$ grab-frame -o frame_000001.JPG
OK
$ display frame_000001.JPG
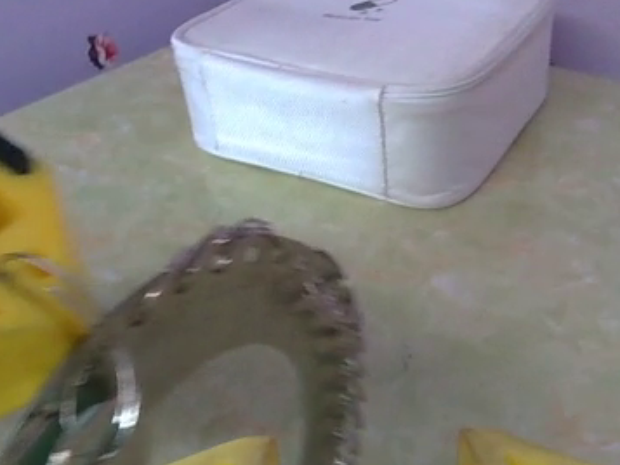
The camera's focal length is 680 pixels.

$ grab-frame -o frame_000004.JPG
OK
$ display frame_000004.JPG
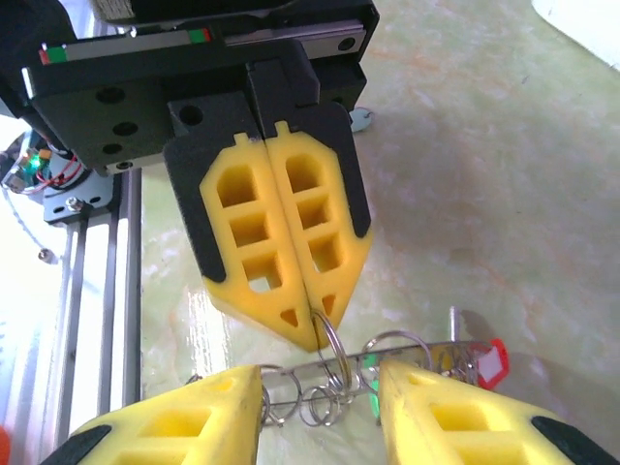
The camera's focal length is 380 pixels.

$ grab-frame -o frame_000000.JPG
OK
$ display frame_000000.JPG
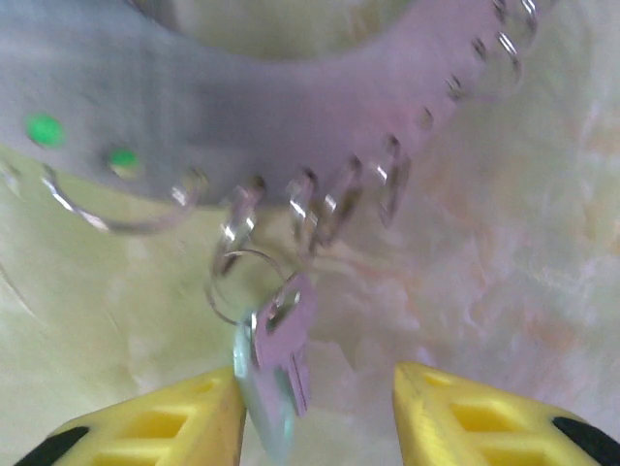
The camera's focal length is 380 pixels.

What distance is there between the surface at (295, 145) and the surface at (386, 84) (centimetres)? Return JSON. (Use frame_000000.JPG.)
{"answer_cm": 2.8}
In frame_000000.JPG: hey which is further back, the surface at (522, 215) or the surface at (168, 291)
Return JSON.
{"answer": "surface at (522, 215)"}
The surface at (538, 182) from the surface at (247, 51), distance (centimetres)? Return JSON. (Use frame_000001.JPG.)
{"answer_cm": 23.0}
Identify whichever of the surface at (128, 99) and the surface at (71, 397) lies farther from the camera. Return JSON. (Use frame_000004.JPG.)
{"answer": "surface at (71, 397)"}
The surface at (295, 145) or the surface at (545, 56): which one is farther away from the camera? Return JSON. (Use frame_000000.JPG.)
{"answer": "surface at (545, 56)"}
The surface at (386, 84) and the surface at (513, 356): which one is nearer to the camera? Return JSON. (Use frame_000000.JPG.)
{"answer": "surface at (386, 84)"}
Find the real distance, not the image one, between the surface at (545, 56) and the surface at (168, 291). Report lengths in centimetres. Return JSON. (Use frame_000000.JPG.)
{"answer_cm": 12.9}
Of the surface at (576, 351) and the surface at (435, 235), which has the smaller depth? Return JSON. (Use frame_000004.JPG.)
{"answer": "surface at (576, 351)"}
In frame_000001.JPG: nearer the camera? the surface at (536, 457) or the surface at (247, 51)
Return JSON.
{"answer": "surface at (536, 457)"}
